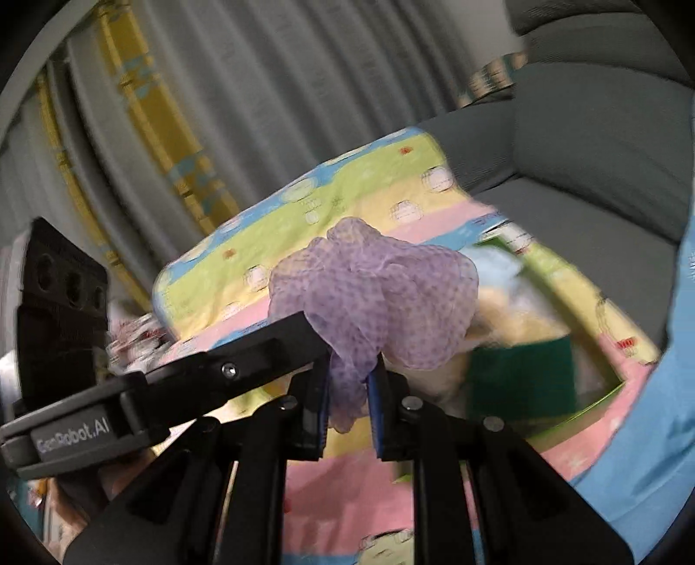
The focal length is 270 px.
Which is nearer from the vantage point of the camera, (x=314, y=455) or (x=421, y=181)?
(x=314, y=455)

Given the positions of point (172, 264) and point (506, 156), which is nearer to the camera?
point (506, 156)

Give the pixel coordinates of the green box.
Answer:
(596, 394)

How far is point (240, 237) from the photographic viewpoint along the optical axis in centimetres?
70.0

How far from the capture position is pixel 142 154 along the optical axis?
0.837m

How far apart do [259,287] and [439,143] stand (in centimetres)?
63.8

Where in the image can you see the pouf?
[373,294]

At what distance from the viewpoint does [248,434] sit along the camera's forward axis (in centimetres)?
6.1

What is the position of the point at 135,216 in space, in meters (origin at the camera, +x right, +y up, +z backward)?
(-1.020, 0.324, -0.939)

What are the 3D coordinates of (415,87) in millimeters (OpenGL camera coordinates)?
(301, 889, -934)

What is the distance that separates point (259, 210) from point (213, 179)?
1.551 ft

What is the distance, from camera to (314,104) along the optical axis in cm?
91.7

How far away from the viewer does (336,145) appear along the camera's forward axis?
1029 millimetres

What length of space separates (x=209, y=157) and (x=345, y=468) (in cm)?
117.5

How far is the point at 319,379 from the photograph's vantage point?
0.089 m

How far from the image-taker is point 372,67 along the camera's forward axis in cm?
86.3

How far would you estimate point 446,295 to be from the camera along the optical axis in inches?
5.01

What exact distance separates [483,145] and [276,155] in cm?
78.2

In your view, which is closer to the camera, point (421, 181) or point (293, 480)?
point (293, 480)
